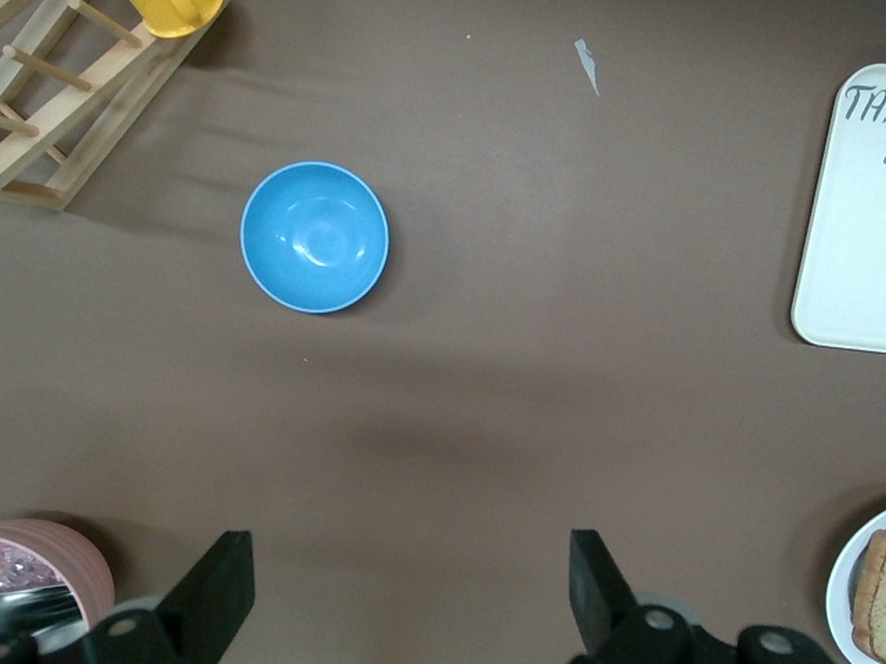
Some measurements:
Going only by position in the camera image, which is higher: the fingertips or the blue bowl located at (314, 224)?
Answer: the blue bowl located at (314, 224)
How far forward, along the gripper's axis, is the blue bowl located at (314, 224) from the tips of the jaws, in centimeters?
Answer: 36.7 centimetres
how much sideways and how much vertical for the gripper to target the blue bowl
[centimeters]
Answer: left: 11.8 centimetres, then up: 14.0 centimetres
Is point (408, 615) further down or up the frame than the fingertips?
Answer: down
